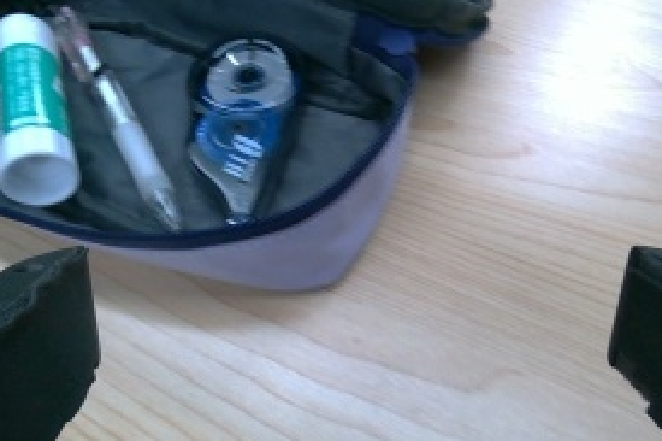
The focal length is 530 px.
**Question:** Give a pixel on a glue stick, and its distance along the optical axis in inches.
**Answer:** column 32, row 107, 7 in

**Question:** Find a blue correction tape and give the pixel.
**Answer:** column 244, row 124

